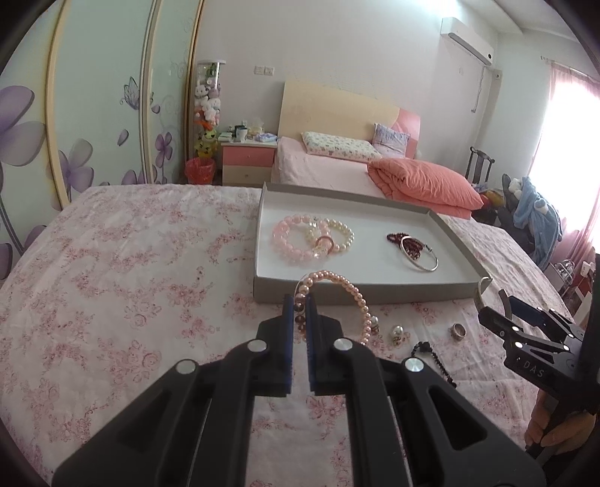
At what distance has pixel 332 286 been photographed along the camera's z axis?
0.663 feet

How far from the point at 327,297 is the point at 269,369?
15.2 cm

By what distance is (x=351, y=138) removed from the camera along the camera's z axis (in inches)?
80.13

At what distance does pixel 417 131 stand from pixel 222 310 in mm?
2614

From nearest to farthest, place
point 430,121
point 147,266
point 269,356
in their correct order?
1. point 269,356
2. point 147,266
3. point 430,121

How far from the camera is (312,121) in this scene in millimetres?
1902

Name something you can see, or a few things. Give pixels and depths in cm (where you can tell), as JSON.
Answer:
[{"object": "grey tray", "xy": [413, 293], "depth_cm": 22.3}, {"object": "pink pearl bracelet", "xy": [353, 292]}, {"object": "black bead bracelet", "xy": [424, 346]}]

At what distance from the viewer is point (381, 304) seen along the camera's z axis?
0.23 meters

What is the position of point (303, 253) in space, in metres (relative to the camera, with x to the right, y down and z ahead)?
(0.005, 0.011, 0.265)

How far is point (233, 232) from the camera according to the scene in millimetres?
294

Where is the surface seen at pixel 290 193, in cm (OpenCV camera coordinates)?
(-1.3, -8.2, 36.3)

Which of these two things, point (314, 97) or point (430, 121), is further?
point (430, 121)

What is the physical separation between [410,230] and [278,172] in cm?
138.7

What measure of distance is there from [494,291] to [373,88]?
2.26m

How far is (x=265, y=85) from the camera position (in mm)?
1707

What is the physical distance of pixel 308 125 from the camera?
6.318 feet

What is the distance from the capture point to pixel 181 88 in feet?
4.67

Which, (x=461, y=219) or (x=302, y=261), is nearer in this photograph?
(x=302, y=261)
